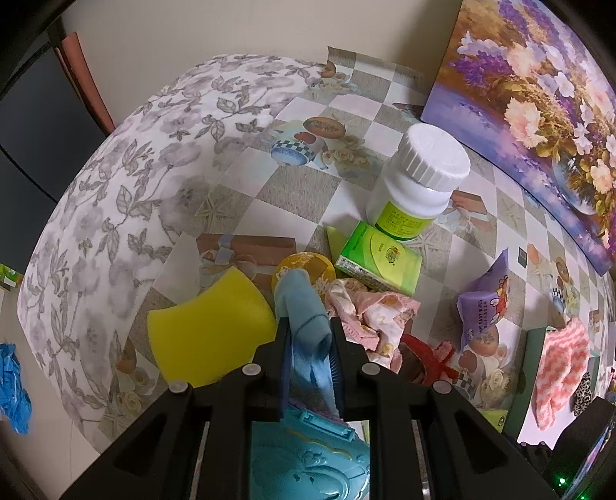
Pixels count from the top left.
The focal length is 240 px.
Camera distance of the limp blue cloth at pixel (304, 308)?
It's roughly 4.4 inches from the lens.
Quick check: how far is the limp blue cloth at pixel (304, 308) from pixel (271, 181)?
Estimated: 6.3 inches.
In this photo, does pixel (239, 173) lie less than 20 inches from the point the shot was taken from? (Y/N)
Y.
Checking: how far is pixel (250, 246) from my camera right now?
Looks like 8.0 inches.
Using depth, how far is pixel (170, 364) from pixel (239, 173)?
Close to 7.6 inches.
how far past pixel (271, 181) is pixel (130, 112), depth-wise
About 2.6 inches.
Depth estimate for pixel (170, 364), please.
Pixel (170, 364) sits about 5.4 inches away.
